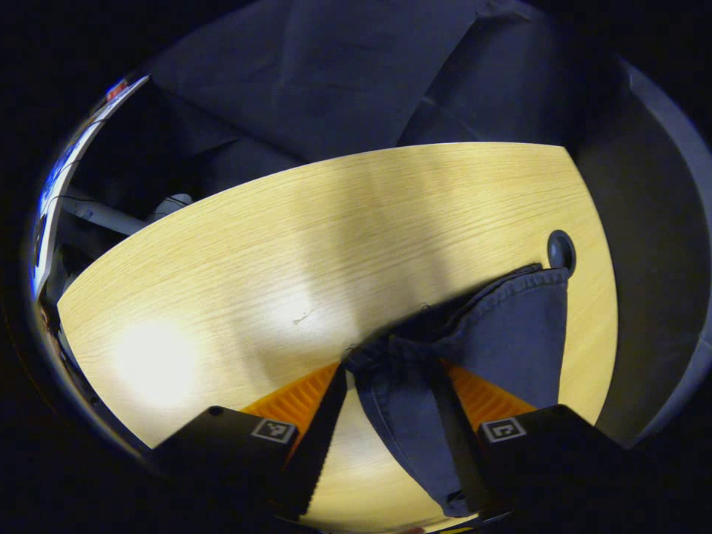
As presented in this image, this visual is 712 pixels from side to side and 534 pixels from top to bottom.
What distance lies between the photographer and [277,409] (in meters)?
0.09

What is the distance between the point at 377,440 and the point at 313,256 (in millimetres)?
174

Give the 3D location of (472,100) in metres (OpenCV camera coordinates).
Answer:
(0.182, -0.334, 0.277)

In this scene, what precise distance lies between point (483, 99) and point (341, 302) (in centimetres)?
42.3

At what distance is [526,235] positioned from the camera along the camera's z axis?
0.570 feet

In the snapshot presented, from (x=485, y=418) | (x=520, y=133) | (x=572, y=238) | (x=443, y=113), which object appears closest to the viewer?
(x=485, y=418)

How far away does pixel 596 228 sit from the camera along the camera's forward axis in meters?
0.19

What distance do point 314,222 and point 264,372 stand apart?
12.4cm

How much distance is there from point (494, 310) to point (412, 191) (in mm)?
117

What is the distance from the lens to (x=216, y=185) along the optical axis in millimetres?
723

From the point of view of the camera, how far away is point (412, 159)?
0.17 m

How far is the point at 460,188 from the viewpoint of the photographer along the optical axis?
17.1 centimetres

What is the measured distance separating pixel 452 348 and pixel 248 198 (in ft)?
0.61

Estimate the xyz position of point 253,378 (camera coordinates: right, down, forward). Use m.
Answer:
(-0.078, 0.089, 0.143)

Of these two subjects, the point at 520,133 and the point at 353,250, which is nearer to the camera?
the point at 353,250

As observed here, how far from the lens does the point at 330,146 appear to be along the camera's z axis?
53.8cm

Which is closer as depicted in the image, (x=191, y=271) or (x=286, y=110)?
(x=191, y=271)

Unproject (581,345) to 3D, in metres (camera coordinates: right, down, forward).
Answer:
(0.264, 0.110, 0.172)

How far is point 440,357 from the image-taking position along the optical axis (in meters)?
0.14

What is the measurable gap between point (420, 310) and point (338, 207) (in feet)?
0.33

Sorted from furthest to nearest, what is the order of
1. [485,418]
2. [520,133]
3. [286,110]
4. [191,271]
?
[286,110] → [520,133] → [191,271] → [485,418]

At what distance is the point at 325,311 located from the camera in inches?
6.01

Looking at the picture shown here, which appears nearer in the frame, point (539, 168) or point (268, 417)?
point (268, 417)
